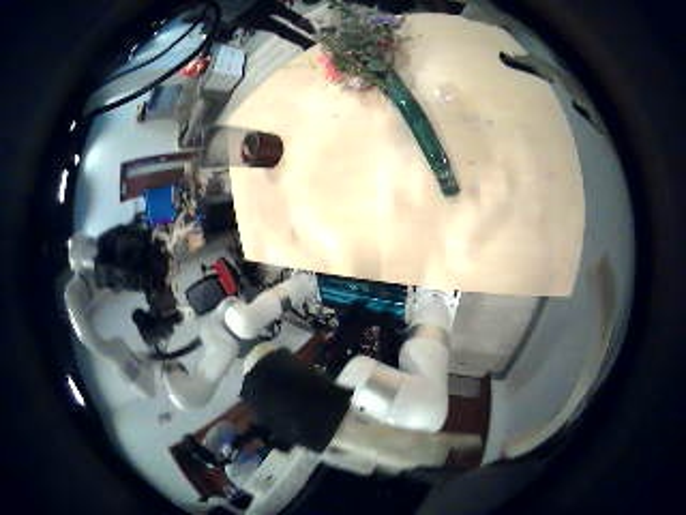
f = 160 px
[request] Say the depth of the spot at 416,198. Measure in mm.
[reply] 300
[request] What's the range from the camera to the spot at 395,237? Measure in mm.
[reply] 350
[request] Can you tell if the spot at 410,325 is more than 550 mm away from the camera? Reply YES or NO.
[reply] NO
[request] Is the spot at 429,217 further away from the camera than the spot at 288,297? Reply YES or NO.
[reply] NO
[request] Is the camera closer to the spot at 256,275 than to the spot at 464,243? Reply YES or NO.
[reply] NO
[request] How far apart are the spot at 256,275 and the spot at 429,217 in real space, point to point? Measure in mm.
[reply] 2524
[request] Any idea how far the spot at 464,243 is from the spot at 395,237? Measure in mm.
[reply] 147
